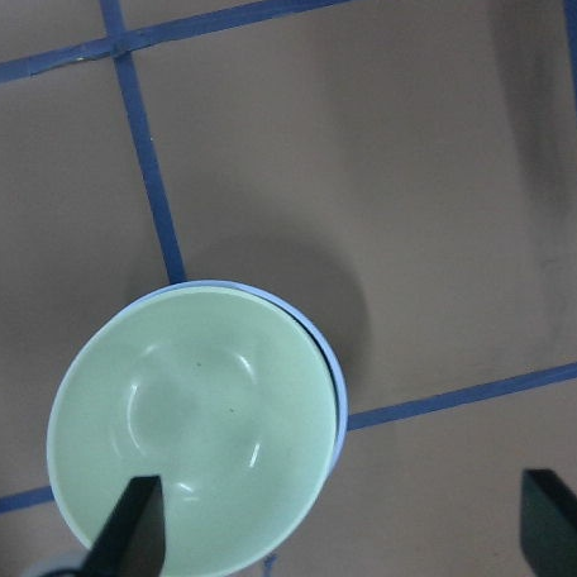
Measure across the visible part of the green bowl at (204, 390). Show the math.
Real span ~ 13.6 cm
Edge pixels: (63, 381), (325, 477)
Span in the image = sqrt((325 - 63)**2 + (477 - 381)**2) = 279 px
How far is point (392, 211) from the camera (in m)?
0.334
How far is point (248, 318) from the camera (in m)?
0.311
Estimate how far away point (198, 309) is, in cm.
30.4
